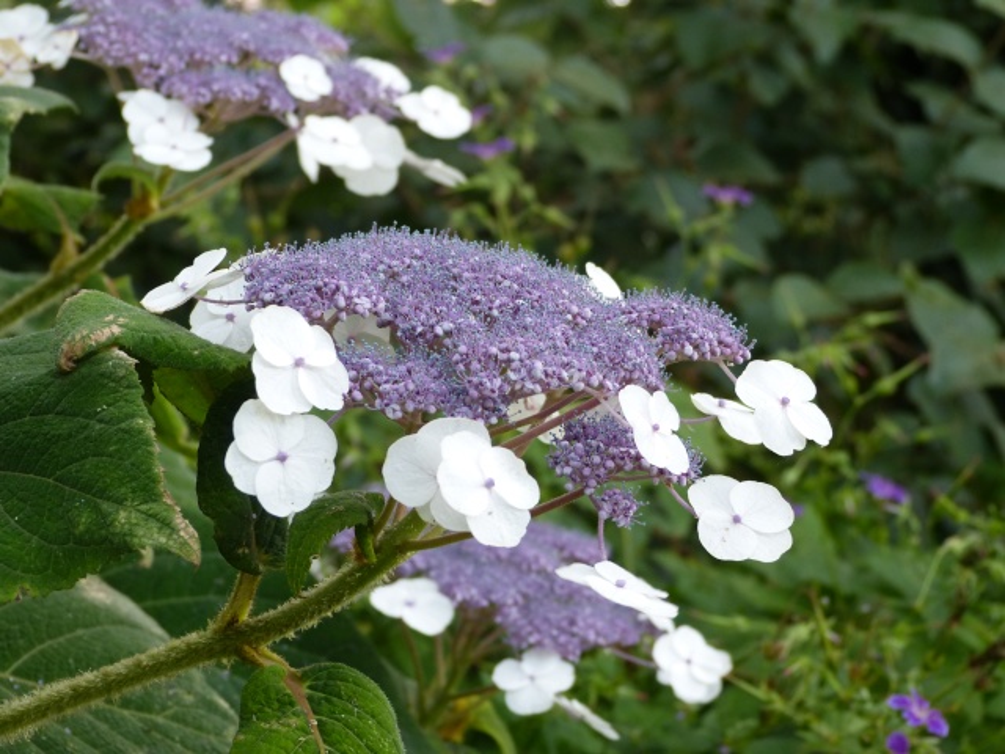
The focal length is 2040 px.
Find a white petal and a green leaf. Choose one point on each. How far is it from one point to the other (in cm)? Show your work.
White petal: pixel (500, 525), depth ≈ 54.2 cm
Green leaf: pixel (135, 336), depth ≈ 56.0 cm
Gap in the image plane ≈ 11.2 cm
Depth gap = 56.0 - 54.2 = 1.8 cm
Total distance = sqrt(gap in the image plane^2 + depth gap^2) = sqrt(11.2^2 + 1.8^2) = 11.3 cm
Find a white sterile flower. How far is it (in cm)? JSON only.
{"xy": [621, 588], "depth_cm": 57.8}
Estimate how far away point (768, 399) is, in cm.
59.5
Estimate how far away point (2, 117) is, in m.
0.73
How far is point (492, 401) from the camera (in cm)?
55.7
